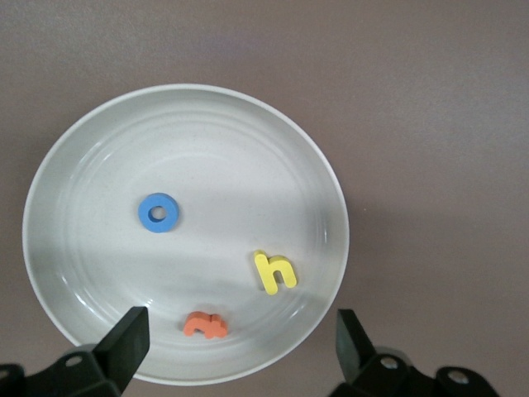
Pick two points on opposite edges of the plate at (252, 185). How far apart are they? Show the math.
Real span ≈ 19.7 cm
Edge pixels: (45, 157), (328, 308)
Apparent span = √((328 − 45)² + (308 − 157)²) = 321 px
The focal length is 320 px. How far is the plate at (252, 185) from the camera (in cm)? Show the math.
Distance = focal length × real span ÷ apparent span = 320 × 19.7 ÷ 321 = 19.6 cm
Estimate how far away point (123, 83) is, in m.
0.20
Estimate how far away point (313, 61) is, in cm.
20.7
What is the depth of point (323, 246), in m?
0.22
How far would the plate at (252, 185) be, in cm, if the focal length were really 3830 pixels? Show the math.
Distance = focal length × real span ÷ apparent span = 3830 × 19.7 ÷ 321 = 235.0 cm
